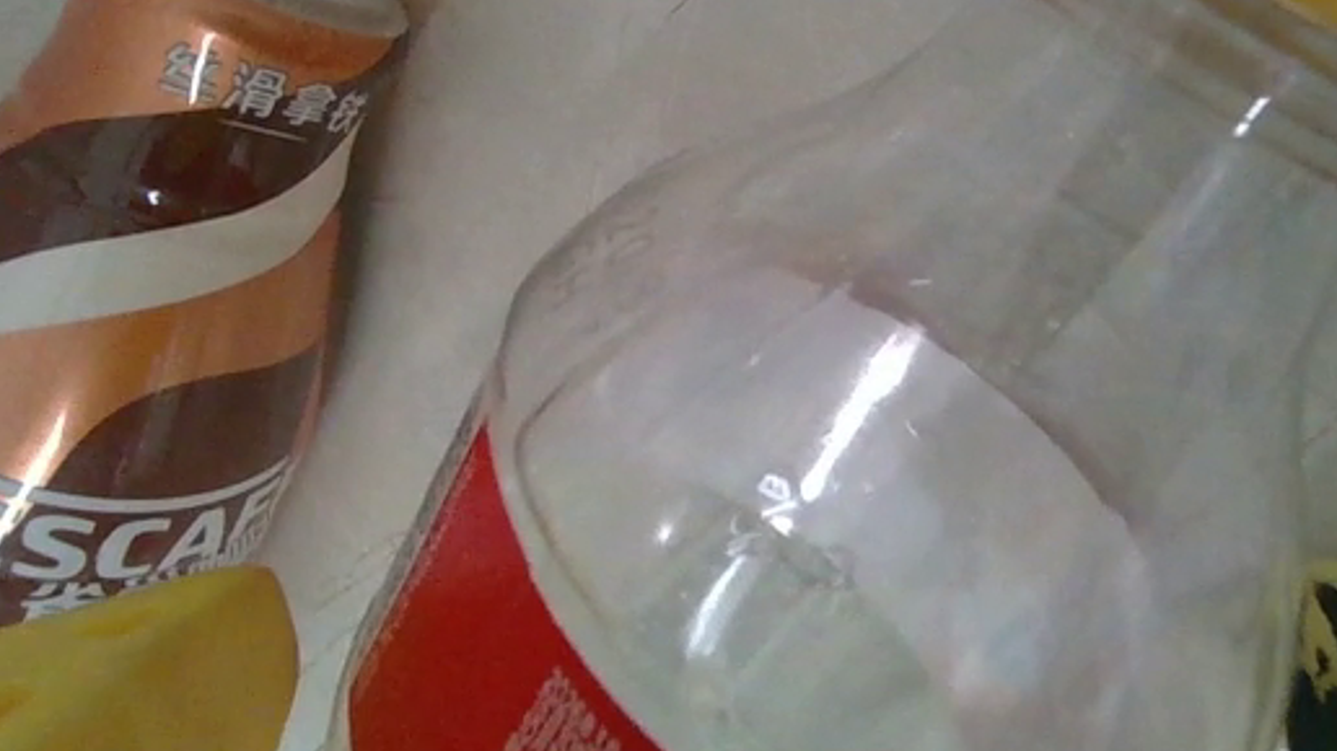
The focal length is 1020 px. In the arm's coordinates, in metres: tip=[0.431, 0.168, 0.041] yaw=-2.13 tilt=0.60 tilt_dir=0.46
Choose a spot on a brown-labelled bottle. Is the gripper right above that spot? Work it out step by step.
Brown-labelled bottle: pixel (141, 211)
Spot straight below the gripper: (776, 617)
Gap right in the picture ~ -0.072 m
Gap up in the picture ~ 0.035 m
Picture right, in the arm's axes = (cos(yaw), sin(yaw)) = (cos(-2.13), sin(-2.13)) = (-0.531, -0.848)
Picture up, in the arm's axes = (-sin(yaw), cos(yaw)) = (0.848, -0.531)
Move = gap right * picture right + gap up * picture up = -0.072 * (-0.531, -0.848) + 0.035 * (0.848, -0.531) = (0.068, 0.042) m
Target = tip + move = (0.431, 0.168) + (0.068, 0.042) = (0.499, 0.210) m
Length of the move = sqrt(0.068**2 + 0.042**2) = 0.080 m
Lined up (within 0.02 m)? 0.080 >= 0.02, so no
